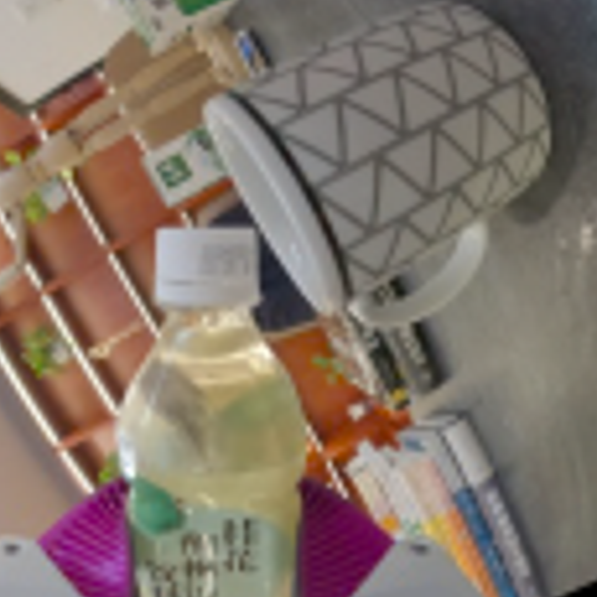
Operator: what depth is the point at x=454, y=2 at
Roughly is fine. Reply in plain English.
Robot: I'd estimate 120 mm.
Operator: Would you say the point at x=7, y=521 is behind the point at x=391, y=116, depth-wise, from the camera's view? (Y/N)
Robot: Y.
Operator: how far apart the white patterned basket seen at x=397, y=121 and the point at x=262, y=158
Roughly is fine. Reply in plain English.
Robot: Around 35 mm.
